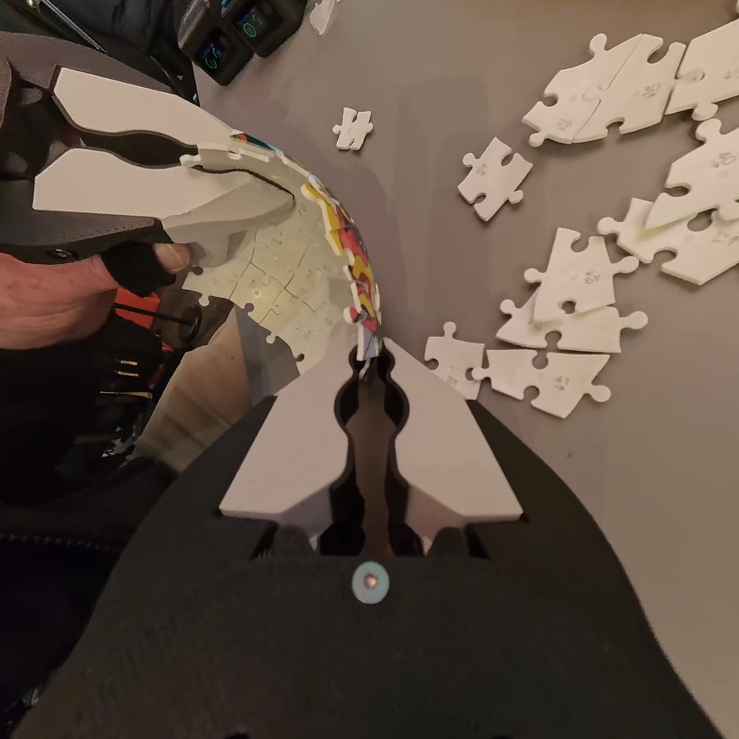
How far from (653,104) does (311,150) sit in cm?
21.2

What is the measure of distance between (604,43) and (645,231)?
0.081m

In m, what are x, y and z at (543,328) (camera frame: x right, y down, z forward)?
(0.067, -0.016, 0.120)

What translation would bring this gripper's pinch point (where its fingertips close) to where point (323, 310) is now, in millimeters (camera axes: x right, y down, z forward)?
(-26, -18, 23)

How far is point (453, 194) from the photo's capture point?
0.157m

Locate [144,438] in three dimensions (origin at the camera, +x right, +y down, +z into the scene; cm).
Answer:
(-24.3, 7.5, 33.5)

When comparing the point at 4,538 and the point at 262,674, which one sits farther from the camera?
the point at 4,538

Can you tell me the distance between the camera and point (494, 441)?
8.1cm

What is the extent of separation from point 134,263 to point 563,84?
19.8cm

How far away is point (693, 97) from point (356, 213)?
0.150 metres

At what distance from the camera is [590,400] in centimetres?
10.9

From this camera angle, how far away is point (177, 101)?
0.427 ft

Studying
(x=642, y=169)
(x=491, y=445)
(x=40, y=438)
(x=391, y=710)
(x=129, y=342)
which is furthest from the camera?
(x=129, y=342)

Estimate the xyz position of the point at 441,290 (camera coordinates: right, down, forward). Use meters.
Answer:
(0.035, -0.039, 0.152)

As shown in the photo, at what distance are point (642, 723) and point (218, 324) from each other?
1.909 metres

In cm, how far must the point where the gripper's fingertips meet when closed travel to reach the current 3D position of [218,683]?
12.7

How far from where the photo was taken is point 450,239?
154 mm

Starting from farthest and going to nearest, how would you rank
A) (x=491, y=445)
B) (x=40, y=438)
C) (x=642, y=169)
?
(x=40, y=438) → (x=642, y=169) → (x=491, y=445)

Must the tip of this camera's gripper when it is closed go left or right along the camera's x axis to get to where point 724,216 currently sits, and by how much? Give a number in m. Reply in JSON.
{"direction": "right", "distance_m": 0.107}

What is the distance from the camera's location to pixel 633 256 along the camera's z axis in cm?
10.7

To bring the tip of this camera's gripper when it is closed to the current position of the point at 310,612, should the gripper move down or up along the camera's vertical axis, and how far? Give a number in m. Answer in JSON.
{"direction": "down", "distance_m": 0.051}

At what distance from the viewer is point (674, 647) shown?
0.286 feet

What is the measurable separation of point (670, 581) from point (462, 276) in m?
0.128

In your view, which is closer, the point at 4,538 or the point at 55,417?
the point at 4,538

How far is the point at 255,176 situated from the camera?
0.447 feet

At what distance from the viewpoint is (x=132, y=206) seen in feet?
0.391

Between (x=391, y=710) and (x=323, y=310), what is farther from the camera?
(x=323, y=310)
